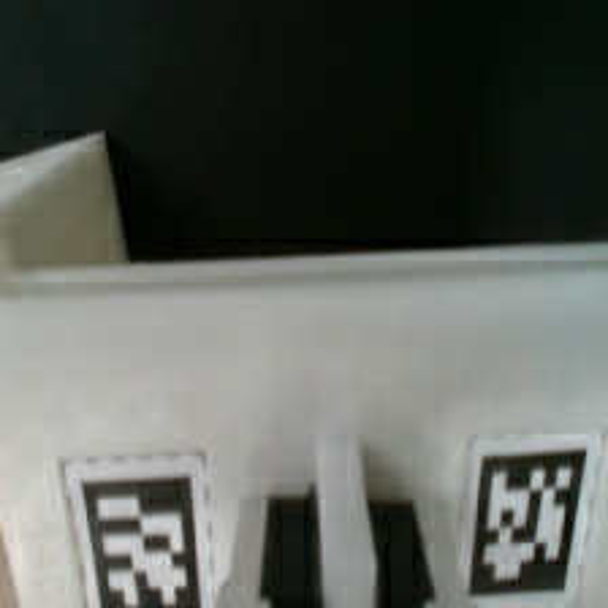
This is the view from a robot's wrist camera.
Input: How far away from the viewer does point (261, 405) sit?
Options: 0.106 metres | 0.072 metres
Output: 0.106 metres
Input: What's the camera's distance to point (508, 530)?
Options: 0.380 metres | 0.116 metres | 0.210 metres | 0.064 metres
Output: 0.116 metres
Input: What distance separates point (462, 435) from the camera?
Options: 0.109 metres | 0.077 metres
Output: 0.109 metres
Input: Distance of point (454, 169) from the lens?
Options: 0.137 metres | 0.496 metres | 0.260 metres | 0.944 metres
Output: 0.137 metres
